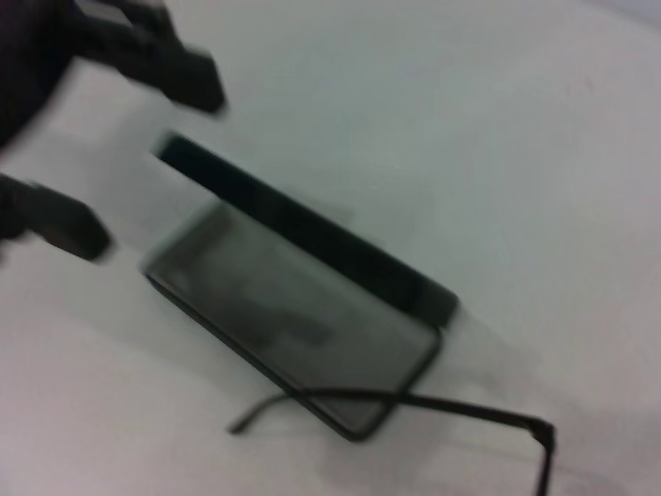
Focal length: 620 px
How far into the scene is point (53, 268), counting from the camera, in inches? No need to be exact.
~14 in
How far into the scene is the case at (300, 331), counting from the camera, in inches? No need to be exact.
~12 in
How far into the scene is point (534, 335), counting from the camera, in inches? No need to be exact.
~11 in
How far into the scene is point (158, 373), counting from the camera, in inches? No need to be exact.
~12 in
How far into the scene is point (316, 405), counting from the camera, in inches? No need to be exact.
~11 in
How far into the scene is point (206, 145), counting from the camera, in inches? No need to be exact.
~15 in
